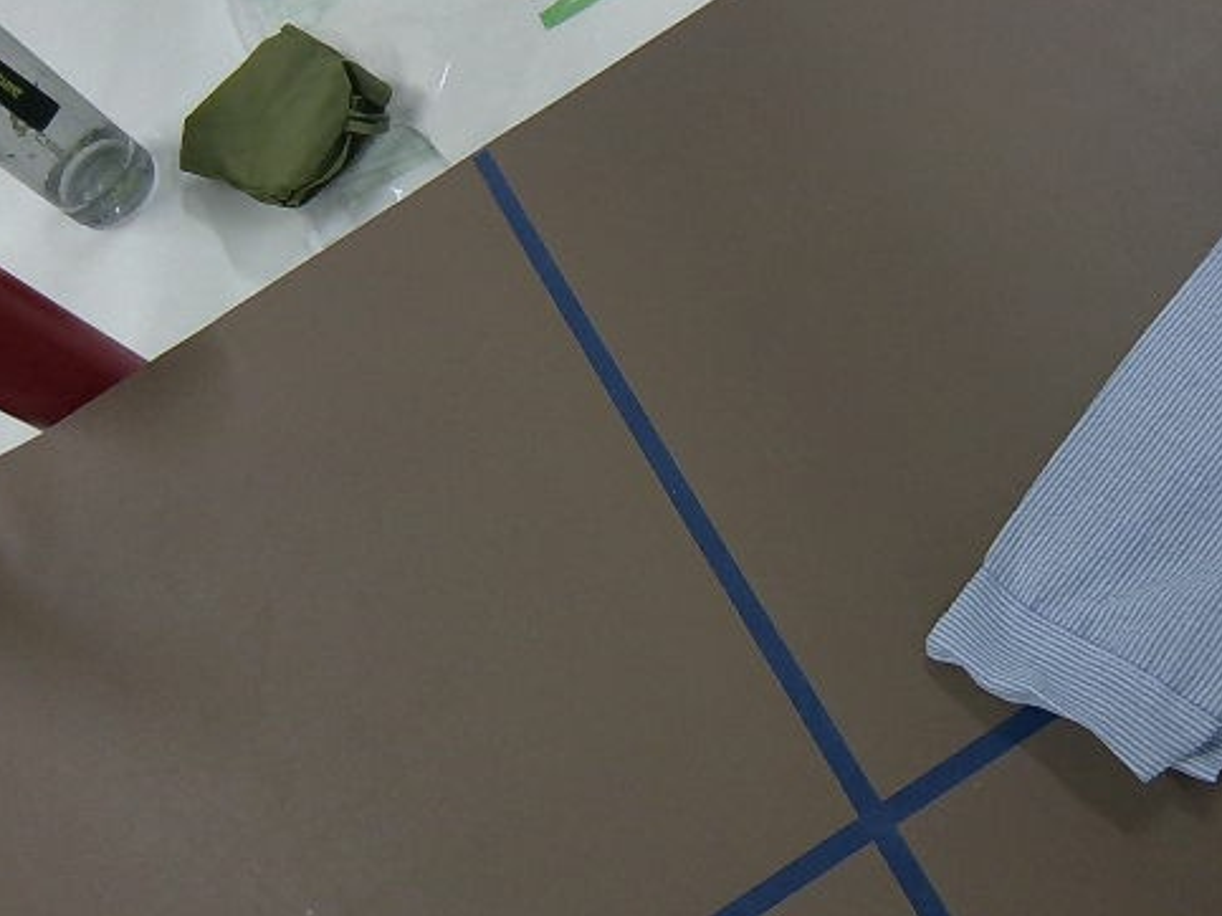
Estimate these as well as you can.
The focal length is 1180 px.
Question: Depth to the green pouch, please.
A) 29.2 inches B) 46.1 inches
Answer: A

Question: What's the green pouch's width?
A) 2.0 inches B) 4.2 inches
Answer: B

